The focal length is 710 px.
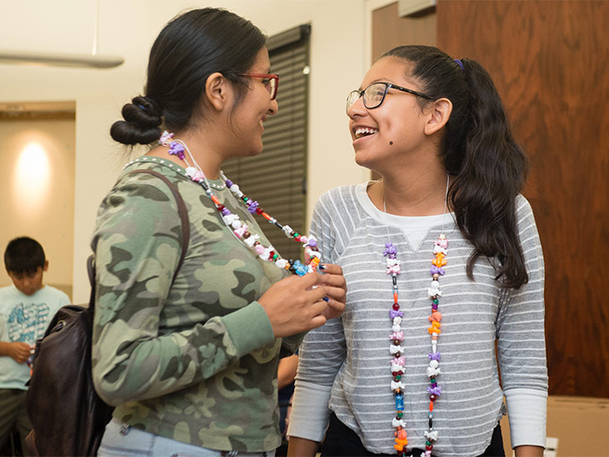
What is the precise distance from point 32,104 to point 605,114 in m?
4.87

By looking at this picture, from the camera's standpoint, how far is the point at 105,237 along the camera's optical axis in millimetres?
1149

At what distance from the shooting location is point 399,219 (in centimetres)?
169

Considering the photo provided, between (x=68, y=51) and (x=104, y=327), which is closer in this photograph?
(x=104, y=327)

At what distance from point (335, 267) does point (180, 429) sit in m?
0.46

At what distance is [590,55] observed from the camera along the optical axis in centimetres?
275

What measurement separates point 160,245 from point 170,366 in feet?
0.65

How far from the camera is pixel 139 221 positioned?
3.80 ft

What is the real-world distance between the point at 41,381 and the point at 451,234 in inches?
37.2

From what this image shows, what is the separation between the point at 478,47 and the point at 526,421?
5.65 feet

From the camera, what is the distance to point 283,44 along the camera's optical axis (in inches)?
186

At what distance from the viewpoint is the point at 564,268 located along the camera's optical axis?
2808 mm

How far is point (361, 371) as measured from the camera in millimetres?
1570

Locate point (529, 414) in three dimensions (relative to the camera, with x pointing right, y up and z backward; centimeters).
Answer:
(51, -42, -160)

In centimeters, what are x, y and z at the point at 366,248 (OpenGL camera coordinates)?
(14, -5, -165)

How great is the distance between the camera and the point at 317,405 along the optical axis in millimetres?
1683

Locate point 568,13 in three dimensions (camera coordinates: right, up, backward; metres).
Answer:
(1.03, 0.84, -2.77)

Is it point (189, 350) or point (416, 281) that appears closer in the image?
point (189, 350)

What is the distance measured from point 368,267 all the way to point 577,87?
1.59 meters

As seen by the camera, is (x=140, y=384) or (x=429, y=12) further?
(x=429, y=12)

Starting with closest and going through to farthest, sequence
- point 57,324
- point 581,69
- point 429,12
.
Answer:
point 57,324, point 581,69, point 429,12

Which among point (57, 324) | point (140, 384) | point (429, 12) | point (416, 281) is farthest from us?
point (429, 12)

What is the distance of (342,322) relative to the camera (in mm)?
1679
